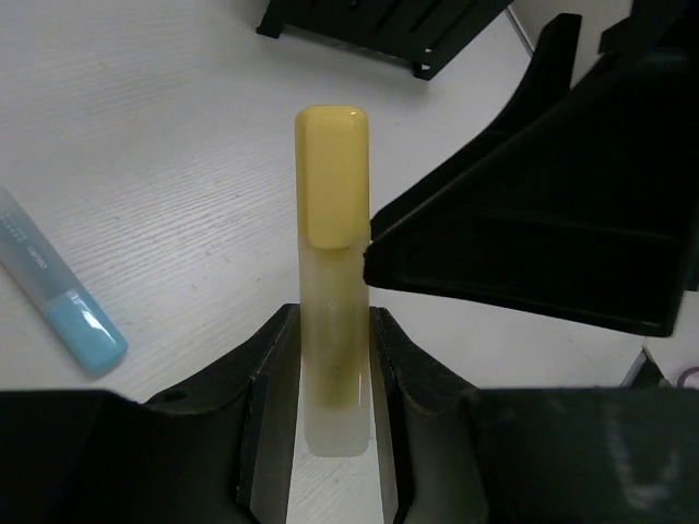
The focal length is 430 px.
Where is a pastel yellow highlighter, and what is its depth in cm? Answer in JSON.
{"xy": [331, 131], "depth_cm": 12.8}
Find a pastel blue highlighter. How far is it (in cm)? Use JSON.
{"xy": [85, 330], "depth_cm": 23.3}
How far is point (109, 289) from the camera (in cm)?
25.6
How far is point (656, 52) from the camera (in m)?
0.095
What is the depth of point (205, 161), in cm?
30.6
